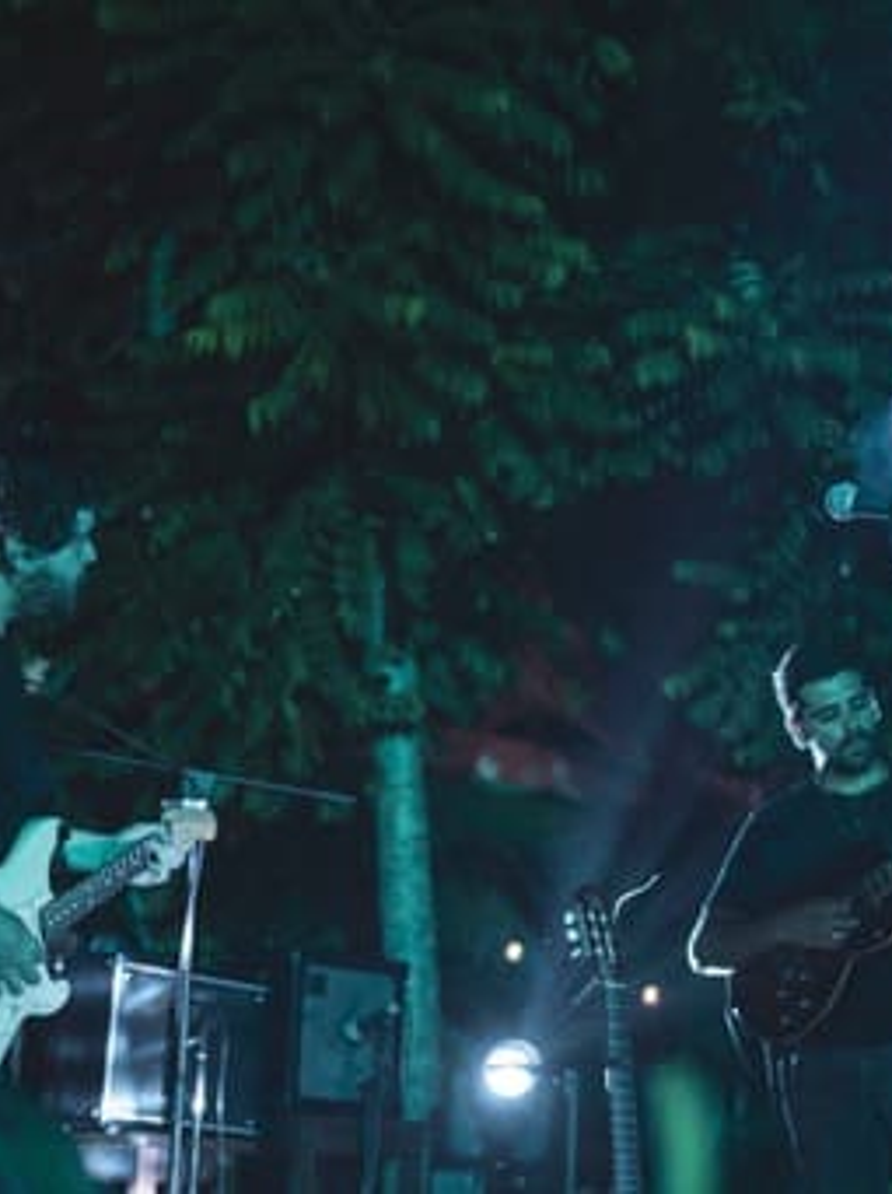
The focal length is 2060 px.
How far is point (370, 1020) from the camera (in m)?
8.664
